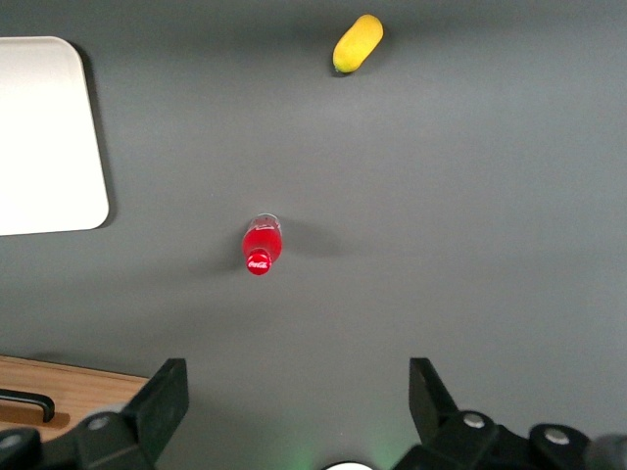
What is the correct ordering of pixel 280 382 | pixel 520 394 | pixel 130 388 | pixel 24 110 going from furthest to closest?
pixel 520 394
pixel 280 382
pixel 130 388
pixel 24 110

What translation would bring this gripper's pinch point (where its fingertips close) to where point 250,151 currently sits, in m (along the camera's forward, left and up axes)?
(0.419, 0.093, 0.181)

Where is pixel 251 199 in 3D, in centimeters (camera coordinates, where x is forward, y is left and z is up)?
(58.9, 10.4, 5.6)

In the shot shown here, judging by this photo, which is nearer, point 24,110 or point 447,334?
point 24,110

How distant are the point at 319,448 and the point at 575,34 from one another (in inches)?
32.70

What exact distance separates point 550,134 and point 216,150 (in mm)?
541

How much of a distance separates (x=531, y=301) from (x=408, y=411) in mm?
307

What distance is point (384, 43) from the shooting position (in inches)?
22.05

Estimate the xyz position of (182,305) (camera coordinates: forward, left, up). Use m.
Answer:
(0.615, 0.221, -0.114)

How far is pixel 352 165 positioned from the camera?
595 mm

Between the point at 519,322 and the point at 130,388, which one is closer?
the point at 130,388

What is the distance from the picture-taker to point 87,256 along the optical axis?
0.582 metres

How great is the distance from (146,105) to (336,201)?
315mm

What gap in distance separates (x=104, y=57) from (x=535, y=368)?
89.9 centimetres

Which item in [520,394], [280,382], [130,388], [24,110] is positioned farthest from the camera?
[520,394]

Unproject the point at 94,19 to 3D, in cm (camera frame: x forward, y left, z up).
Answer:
(51.2, 30.6, 29.7)

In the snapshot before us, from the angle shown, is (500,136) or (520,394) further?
(520,394)

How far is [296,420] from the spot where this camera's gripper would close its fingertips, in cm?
60.3

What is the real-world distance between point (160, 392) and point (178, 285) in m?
0.520

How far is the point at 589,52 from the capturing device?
1.955ft

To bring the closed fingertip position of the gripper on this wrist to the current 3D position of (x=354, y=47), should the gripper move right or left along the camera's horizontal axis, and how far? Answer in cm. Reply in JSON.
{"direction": "right", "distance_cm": 5.8}

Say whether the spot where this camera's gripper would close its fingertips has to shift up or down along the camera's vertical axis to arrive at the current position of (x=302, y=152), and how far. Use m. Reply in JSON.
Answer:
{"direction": "up", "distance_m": 0.182}

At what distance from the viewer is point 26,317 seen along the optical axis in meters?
0.593

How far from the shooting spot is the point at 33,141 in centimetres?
53.6

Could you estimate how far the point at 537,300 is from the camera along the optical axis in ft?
2.248

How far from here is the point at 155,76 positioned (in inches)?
21.11

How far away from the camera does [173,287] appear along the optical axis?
607mm
